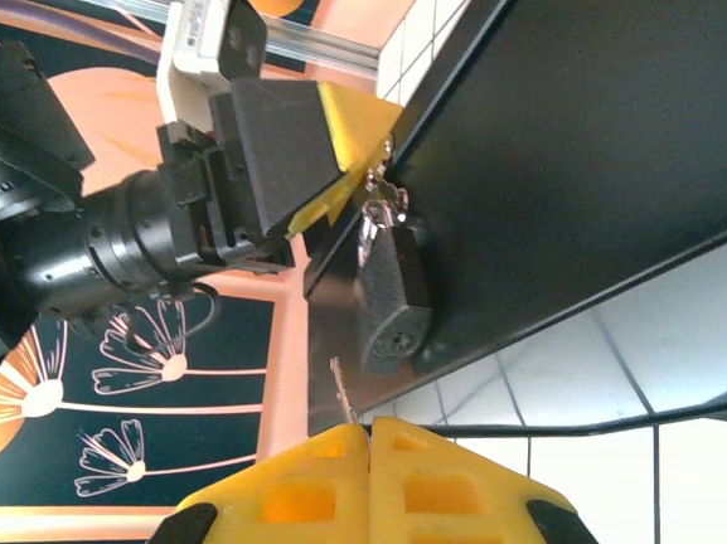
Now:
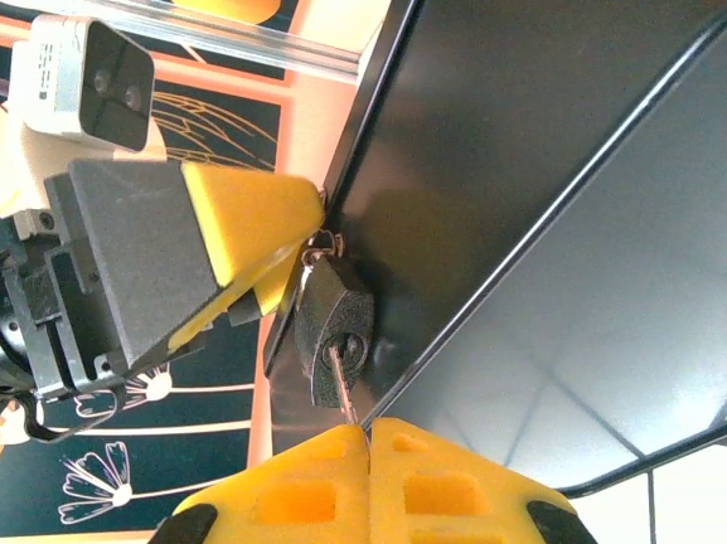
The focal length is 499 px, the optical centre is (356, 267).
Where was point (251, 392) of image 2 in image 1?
[263, 376]
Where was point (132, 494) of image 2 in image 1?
[146, 471]
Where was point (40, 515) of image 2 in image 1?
[58, 487]
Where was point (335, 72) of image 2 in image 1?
[355, 66]
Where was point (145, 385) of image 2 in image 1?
[161, 366]
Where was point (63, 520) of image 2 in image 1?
[79, 493]
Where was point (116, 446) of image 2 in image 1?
[131, 424]
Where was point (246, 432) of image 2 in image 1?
[257, 415]
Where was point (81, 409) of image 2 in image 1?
[98, 387]
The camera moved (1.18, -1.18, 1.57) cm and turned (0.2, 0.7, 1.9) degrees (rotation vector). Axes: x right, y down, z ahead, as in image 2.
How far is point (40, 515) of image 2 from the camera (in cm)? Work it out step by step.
Match in image 1: (58, 487)
Lens distortion: small
Corrected for the turn = (58, 487) rotated by (-0.2, -0.7, -1.9) degrees = (57, 501)
Parallax in x = 57 − 40 = 17 px
Pixels from centre = 57 − 356 = -299 px
Depth = (focal length × move right − pixels from centre × move ahead) / parallax = (499 × 1.18 − (-299) × 1.57) / 17 = (588.82 − (-469.43)) / 17 = 1058.25 / 17 = 62.2 cm
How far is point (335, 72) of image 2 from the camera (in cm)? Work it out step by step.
Match in image 1: (355, 66)
Lens distortion: small
Corrected for the turn = (355, 66) rotated by (-0.2, -0.7, -1.9) degrees = (342, 68)
Parallax in x = 342 − 335 = 7 px, too small to triangulate
Depth by eye ≈ 84.9 cm
